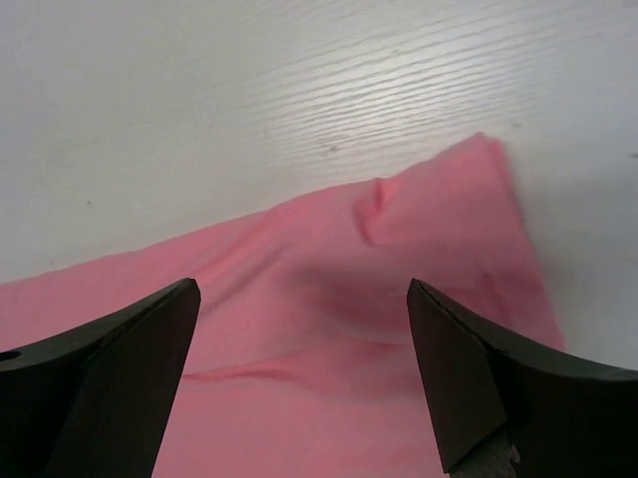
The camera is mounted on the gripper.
Along the direction of approach, how far does the pink cloth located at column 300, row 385 lie ahead of the tips? -> 0.8 centimeters
